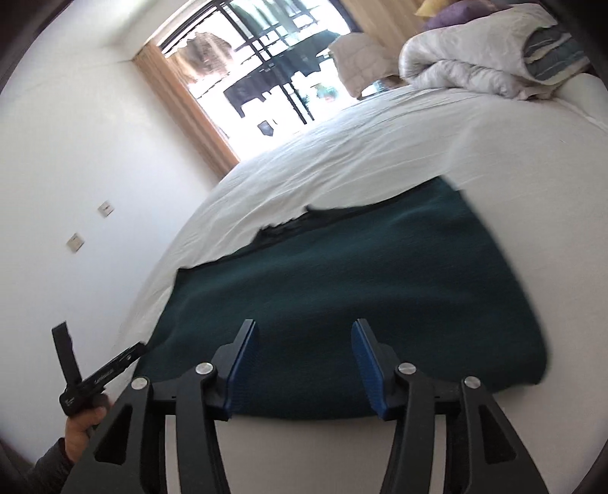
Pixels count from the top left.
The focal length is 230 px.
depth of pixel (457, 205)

0.20 m

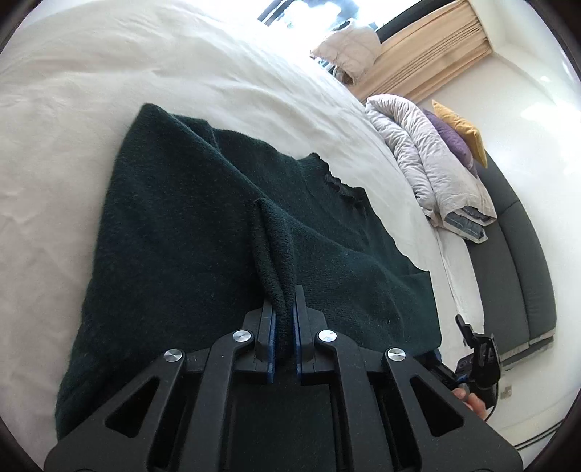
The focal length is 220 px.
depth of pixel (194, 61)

0.24 m

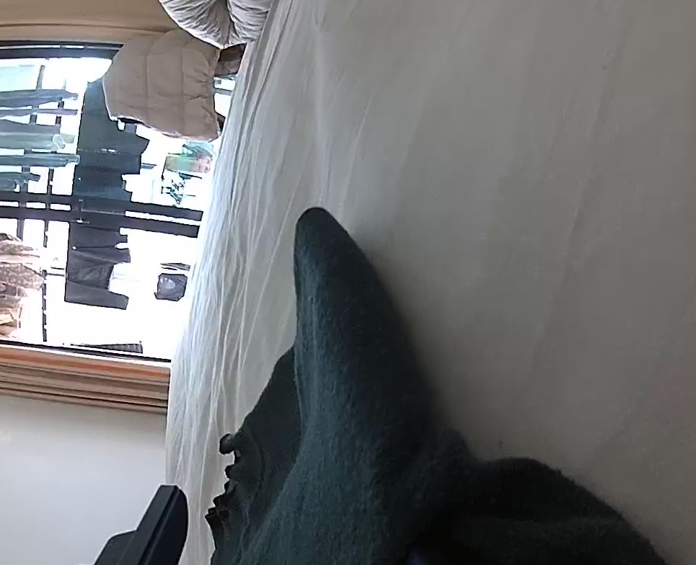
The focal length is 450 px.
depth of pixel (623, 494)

0.08 m

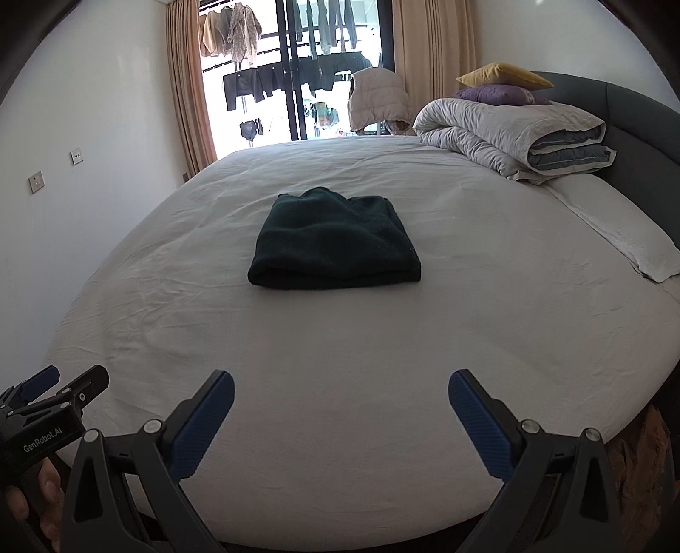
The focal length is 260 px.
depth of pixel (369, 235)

0.39 m

